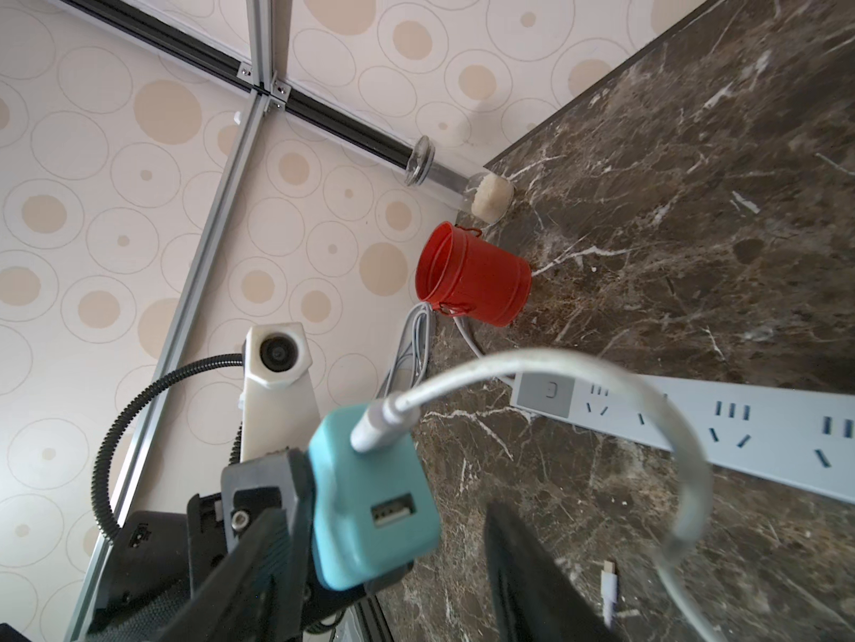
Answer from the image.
To center the gripper on the power strip, go left or right? Return JSON. Answer: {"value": "right"}
How far is it from the fingertips to the teal charger plug? Give it in m. Return JSON. Answer: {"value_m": 0.005}
